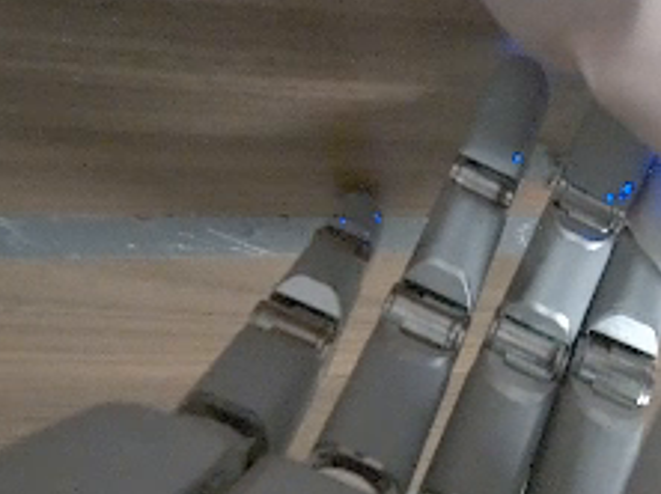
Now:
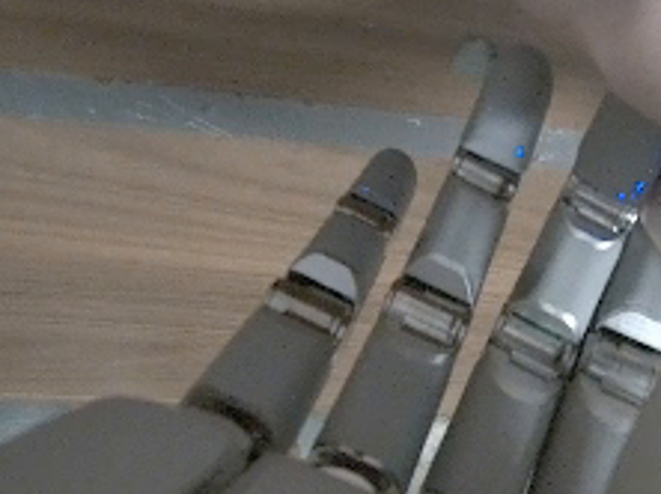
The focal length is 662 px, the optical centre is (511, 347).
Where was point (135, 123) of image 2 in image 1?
[175, 253]
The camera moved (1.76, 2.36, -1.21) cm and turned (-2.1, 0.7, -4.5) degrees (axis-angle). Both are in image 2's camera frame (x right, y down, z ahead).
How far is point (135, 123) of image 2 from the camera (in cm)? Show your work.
In image 1: (175, 253)
Lens distortion: small, but non-square pixels can throw off triangulation
Depth ≈ 20.5 cm
